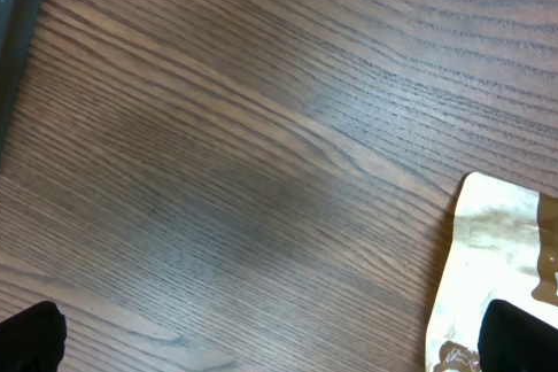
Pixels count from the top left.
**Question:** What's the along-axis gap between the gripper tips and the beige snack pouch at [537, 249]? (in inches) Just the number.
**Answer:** 4.4

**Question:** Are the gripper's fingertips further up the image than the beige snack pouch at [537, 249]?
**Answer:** no

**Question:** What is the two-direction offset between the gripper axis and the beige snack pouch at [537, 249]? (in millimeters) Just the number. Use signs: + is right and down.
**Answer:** (166, 56)

